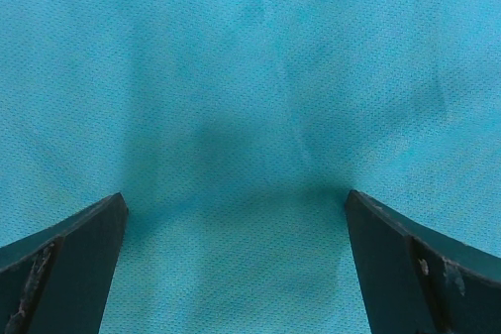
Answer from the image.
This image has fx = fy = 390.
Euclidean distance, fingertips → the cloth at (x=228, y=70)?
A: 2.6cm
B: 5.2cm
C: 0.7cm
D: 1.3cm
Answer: B
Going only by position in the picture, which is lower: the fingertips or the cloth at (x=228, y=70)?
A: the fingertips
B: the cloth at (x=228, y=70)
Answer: A
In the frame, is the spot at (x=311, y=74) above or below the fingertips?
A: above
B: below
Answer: A
